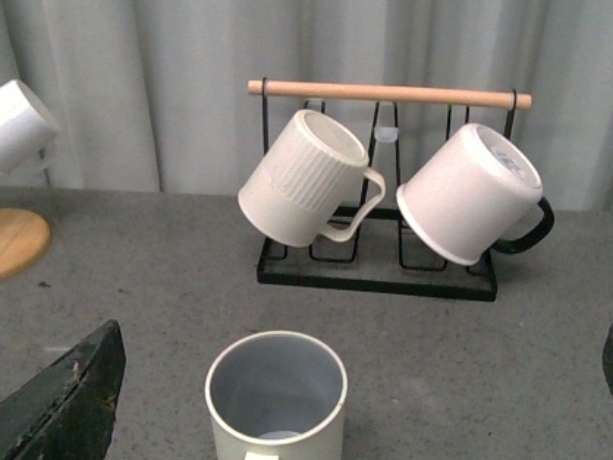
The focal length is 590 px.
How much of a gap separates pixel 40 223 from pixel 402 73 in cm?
42.7

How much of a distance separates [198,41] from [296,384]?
389 mm

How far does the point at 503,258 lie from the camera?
601 mm

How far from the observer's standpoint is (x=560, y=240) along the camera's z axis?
628mm

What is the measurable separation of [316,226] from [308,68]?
22.1 cm

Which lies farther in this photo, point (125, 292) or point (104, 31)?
point (104, 31)

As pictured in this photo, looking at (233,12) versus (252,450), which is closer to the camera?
(252,450)

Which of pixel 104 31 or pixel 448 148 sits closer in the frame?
pixel 448 148

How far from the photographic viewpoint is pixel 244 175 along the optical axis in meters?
0.691

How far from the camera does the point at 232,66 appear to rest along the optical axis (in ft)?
2.022

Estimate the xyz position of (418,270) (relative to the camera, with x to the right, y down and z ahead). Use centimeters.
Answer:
(10.9, 3.9, 57.2)

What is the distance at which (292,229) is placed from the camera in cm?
50.6

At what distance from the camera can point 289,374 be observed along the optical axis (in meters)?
0.387

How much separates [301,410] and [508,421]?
15.3 cm

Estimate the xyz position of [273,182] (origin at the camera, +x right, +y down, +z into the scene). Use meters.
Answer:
(-0.028, -0.041, 0.495)

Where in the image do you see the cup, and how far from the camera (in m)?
(277,428), 0.421 m

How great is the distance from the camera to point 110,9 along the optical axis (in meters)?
0.582

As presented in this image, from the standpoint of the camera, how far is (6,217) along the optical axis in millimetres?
640
